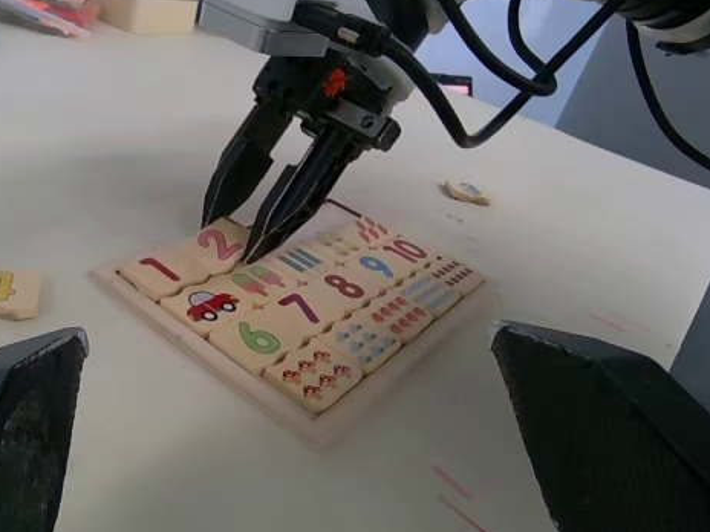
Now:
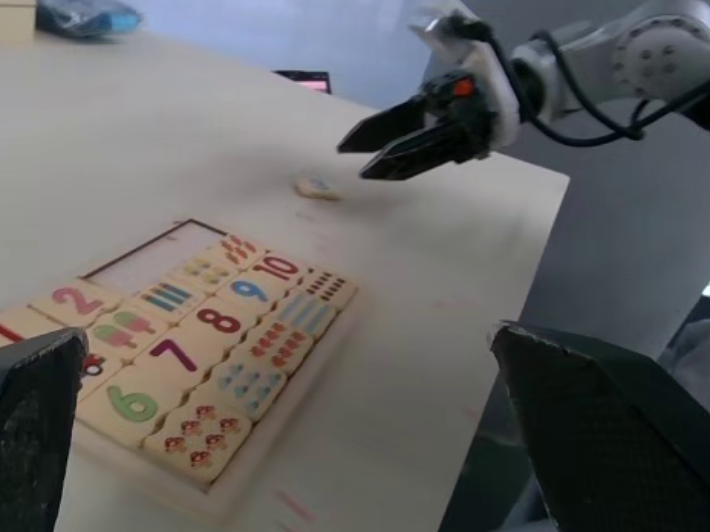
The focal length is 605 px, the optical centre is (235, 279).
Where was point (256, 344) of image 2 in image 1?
[377, 311]
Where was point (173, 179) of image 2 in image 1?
hidden
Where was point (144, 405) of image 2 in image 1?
[268, 342]
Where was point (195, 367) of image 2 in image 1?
[317, 320]
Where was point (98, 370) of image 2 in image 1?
[232, 308]
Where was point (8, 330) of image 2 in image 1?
[163, 266]
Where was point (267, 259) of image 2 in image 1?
[397, 242]
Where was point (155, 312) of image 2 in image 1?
[287, 270]
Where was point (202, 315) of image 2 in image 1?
[330, 279]
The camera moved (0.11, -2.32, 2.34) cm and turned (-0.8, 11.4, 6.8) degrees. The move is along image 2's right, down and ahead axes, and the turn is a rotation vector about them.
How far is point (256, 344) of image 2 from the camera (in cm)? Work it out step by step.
Match in image 1: (377, 311)
Lens distortion: small
Corrected for the turn = (377, 311) rotated by (0.8, -11.4, -6.8) degrees = (257, 292)
Parallax in y = 292 − 344 = -52 px
Pixels from centre = 292 − 279 = 13 px
Depth = (focal length × move down − pixels from centre × move ahead) ÷ parallax = (605 × (-2.32) − 13 × 2.34) ÷ (-52) = (-1403.6 − 30.42) ÷ (-52) = -1434.02 ÷ (-52) = 27.6 cm
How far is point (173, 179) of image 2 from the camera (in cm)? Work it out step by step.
Match in image 1: hidden, so can't triangulate
Depth ≈ 44.0 cm
